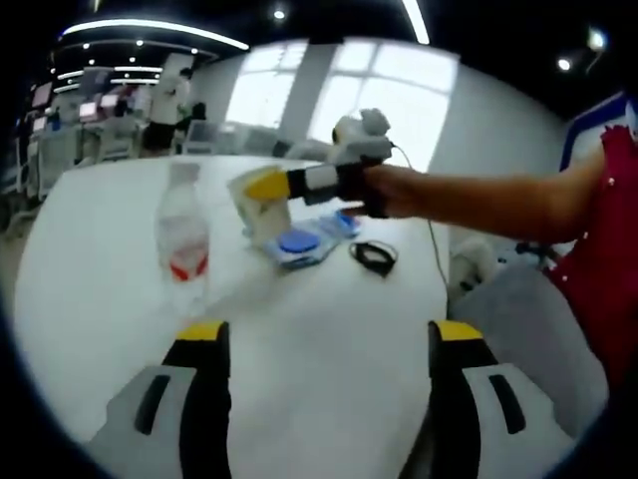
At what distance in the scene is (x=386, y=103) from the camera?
226.9cm

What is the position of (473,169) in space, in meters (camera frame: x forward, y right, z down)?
(1.925, 1.667, -0.750)

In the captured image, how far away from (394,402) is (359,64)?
3.364 m

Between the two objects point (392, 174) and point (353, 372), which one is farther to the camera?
point (392, 174)

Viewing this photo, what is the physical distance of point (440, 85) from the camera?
6.051ft

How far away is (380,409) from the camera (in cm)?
16.5

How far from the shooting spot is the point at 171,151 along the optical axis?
85.34 inches

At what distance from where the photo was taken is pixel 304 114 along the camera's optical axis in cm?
287.6

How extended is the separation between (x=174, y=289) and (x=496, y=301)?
1.555 feet

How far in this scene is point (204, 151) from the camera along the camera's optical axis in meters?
2.307

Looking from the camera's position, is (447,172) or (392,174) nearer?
(392,174)

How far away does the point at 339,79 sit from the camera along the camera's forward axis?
2.471 m

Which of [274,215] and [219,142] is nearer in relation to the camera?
[274,215]

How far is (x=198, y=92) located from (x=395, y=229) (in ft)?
20.505

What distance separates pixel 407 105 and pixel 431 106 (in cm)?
30.8

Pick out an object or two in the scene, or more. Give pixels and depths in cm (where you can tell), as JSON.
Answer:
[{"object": "blue-marked packet", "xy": [302, 242], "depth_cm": 42.3}, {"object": "small black coil", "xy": [375, 255]}, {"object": "paper cup", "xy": [255, 206], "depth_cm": 21.9}, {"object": "water bottle", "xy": [184, 236]}]

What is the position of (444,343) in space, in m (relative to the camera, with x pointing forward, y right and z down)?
(0.078, 0.054, 0.051)

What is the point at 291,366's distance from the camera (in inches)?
7.65
